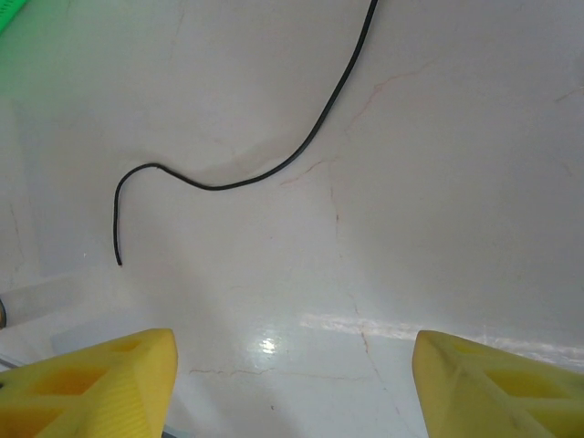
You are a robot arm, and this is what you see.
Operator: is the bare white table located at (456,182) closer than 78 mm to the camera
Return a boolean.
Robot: False
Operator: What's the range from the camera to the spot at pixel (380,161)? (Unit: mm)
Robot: About 196 mm
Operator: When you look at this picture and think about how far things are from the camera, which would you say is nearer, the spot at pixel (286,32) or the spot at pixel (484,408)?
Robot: The spot at pixel (484,408)
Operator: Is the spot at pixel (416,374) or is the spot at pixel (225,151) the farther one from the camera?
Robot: The spot at pixel (225,151)
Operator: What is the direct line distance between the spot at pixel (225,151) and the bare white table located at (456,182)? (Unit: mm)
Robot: About 153 mm
